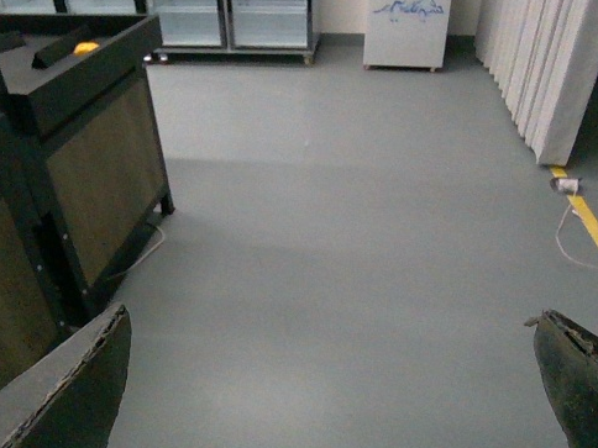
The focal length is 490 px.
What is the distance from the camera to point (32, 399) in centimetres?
7.1

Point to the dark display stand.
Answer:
[95,148]

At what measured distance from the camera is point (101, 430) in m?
0.087

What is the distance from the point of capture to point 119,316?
0.092 m

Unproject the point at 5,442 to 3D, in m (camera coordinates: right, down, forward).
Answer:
(-0.038, 0.028, 0.063)

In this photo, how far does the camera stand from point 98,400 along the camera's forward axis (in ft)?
0.277

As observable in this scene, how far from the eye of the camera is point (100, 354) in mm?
84

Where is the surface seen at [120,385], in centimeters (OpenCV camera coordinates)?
(-3.4, 3.1, 9.4)

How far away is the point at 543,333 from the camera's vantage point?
0.324 ft

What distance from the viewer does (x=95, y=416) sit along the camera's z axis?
0.084 m

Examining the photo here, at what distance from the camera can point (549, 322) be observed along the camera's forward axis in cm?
9.7
